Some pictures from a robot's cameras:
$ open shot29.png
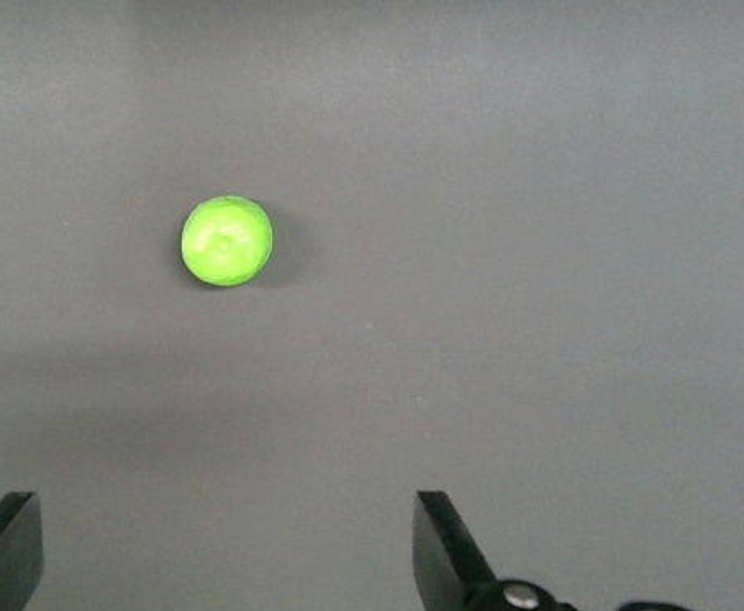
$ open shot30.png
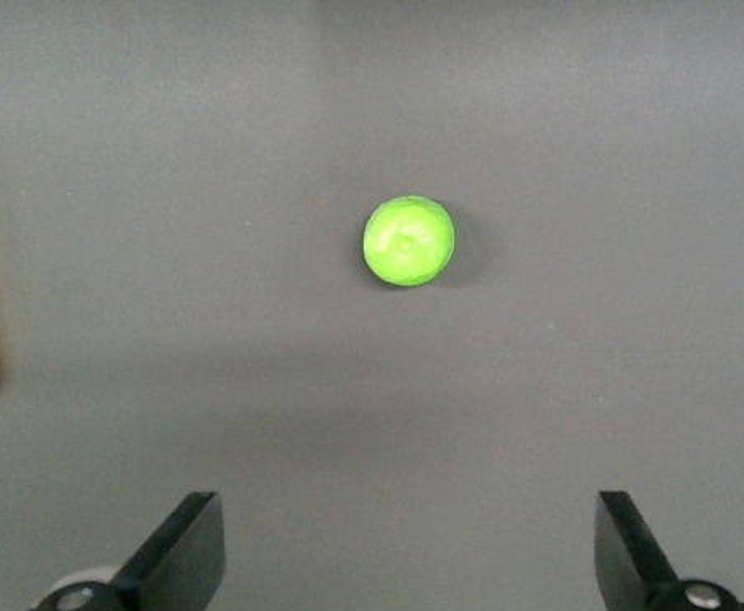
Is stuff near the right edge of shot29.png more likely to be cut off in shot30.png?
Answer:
yes
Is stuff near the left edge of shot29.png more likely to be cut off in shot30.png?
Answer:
no
